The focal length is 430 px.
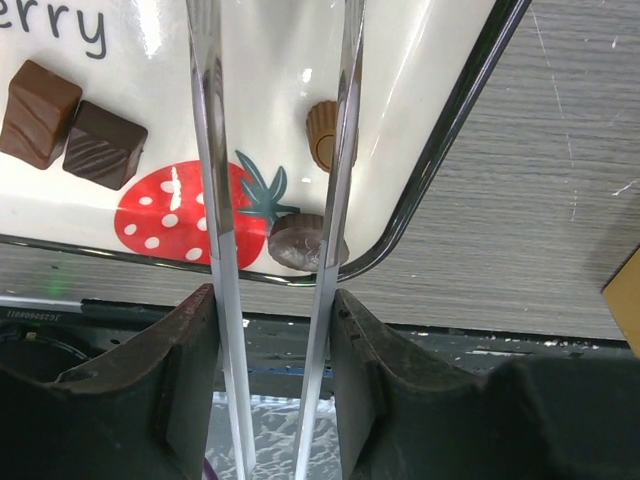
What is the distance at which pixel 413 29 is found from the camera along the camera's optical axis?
0.470 ft

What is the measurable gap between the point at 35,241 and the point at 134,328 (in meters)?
0.093

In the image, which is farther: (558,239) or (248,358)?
(248,358)

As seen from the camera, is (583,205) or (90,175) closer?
(90,175)

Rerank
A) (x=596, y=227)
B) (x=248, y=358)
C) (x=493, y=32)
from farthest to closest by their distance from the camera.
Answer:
(x=248, y=358)
(x=596, y=227)
(x=493, y=32)

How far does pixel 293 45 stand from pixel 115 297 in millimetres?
187

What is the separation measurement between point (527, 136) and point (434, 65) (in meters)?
0.056

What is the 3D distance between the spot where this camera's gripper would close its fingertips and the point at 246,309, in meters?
0.121

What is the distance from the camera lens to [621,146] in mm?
184

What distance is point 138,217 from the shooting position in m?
0.198

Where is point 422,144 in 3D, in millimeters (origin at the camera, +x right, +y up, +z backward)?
(37, 35, -164)

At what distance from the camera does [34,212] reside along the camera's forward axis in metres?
0.191

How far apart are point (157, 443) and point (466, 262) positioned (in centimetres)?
19.2

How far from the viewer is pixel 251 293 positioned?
0.252 m

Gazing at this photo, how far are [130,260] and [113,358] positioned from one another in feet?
0.429

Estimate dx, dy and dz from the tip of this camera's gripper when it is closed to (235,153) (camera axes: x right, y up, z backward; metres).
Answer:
(-0.018, 0.054, -0.028)

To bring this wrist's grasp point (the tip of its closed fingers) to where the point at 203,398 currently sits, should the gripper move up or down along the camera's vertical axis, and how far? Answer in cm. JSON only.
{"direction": "down", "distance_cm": 2.5}

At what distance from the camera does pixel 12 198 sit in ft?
0.615

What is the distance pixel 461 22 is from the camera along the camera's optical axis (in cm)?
13.7

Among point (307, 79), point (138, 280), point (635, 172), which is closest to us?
point (307, 79)

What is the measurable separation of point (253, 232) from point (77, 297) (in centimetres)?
13.3

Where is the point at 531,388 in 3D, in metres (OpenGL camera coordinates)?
(0.018, -0.012, -0.038)

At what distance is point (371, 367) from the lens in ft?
0.271

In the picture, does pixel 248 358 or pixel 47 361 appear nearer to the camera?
pixel 47 361

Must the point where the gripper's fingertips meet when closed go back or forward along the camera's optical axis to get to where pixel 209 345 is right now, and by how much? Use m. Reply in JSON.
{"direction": "back", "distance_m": 0.022}

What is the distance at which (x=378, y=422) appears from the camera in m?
0.076

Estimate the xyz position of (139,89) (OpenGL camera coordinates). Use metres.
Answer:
(-0.067, 0.056, -0.155)
